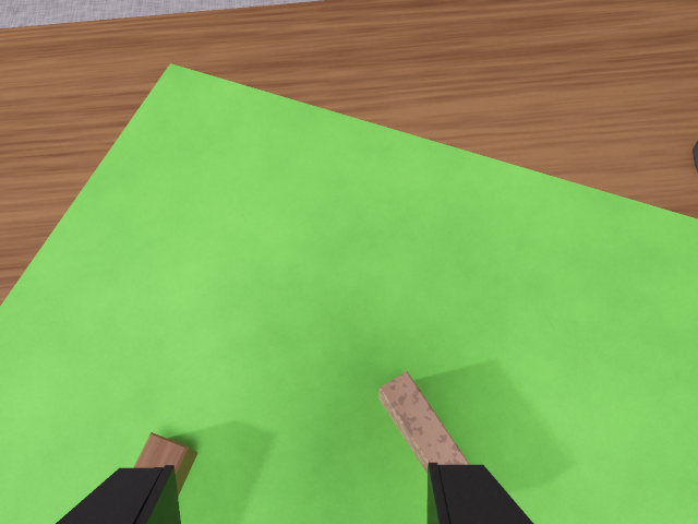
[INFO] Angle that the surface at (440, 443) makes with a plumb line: 90°
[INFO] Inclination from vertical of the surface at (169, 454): 90°
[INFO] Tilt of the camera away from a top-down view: 27°
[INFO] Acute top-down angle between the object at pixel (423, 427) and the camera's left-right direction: 59°
